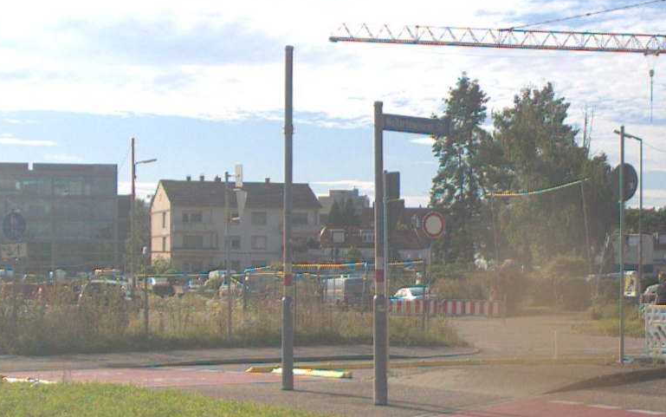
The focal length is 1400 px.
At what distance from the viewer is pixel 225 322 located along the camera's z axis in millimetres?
30649

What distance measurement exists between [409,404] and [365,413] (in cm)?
126

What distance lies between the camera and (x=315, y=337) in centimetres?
3131

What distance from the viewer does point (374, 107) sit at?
17.6 m

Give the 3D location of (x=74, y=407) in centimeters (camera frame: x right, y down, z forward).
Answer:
(-274, 203, 1493)

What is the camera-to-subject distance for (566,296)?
2717 inches

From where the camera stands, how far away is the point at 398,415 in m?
16.0

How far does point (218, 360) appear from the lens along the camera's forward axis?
2699 centimetres

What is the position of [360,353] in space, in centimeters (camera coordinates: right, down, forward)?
(57, 284, 2878)

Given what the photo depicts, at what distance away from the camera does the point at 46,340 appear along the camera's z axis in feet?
94.6

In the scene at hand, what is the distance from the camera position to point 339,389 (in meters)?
19.4

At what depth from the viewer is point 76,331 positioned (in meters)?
29.5

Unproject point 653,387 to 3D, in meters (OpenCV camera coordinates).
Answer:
(4.56, 2.44, 19.66)
